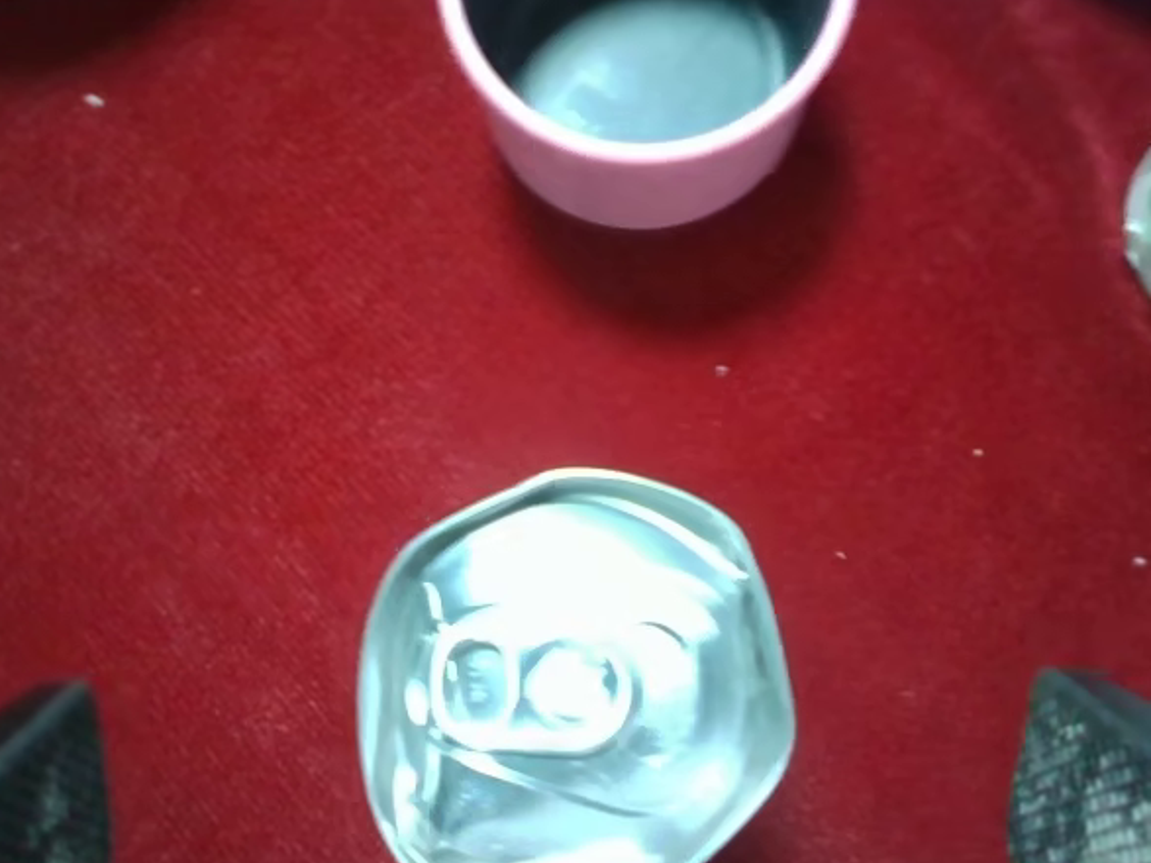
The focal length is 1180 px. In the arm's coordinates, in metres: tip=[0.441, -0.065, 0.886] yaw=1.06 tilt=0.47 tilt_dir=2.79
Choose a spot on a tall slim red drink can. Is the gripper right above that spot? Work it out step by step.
Tall slim red drink can: pixel (573, 714)
Spot straight below the gripper: (573, 736)
Gap right in the picture: about 0.000 m
Gap up in the picture: about 0.002 m
Picture right, in the arm's axes = (cos(yaw), sin(yaw)) = (cos(1.06), sin(1.06)) = (0.489, 0.872)
Picture up, in the arm's axes = (-sin(yaw), cos(yaw)) = (-0.872, 0.489)
Move = gap right * picture right + gap up * picture up = 0.000 * (0.489, 0.872) + 0.002 * (-0.872, 0.489) = (-0.002, 0.001) m
Goal = tip + move = (0.441, -0.065) + (-0.002, 0.001) = (0.439, -0.064) m
Distance to move = sqrt((-0.002)^2 + 0.001^2) = 0.002 m
Lined up (within 0.02 m)? 0.002 < 0.02, so yes
